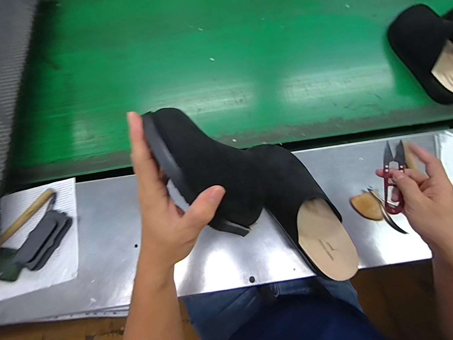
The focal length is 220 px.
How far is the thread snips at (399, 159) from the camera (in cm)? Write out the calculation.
Edges: (400, 140), (397, 214)
True span ~ 12.0 cm
Span in pixels = sqrt((400 - 397)**2 + (214 - 140)**2) = 74 px
Distance = focal length * true span / span in pixels = 220 * 12.0 / 74 = 35.7 cm
